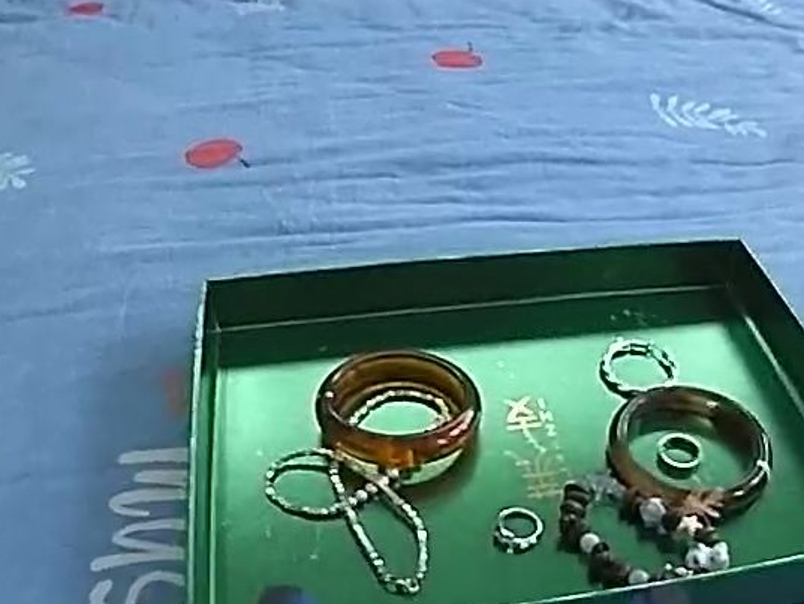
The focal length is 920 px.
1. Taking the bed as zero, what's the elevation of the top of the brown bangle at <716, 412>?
Around 1.6 cm.
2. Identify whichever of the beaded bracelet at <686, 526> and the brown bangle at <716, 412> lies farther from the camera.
The brown bangle.
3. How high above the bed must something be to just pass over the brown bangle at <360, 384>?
Around 2.4 cm.
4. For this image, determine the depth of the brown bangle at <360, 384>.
Around 43.9 cm.
